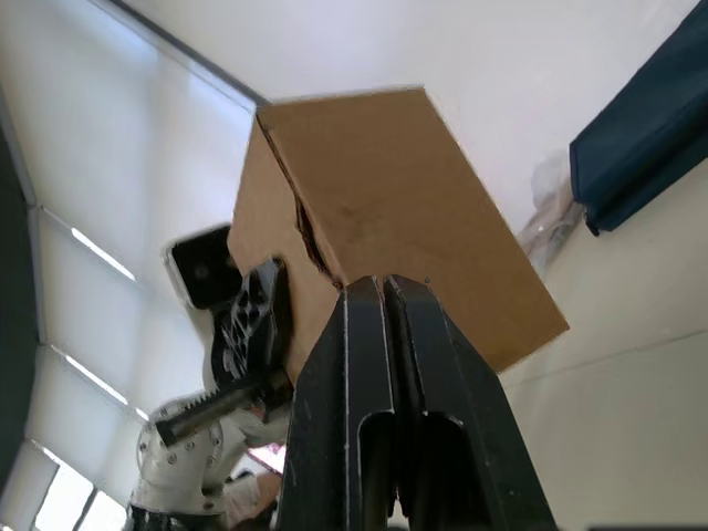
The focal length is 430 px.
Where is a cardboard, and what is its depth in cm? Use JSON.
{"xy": [360, 187], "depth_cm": 12.9}
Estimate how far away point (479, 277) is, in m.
0.13
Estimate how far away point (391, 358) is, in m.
0.07
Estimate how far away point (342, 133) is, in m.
0.14
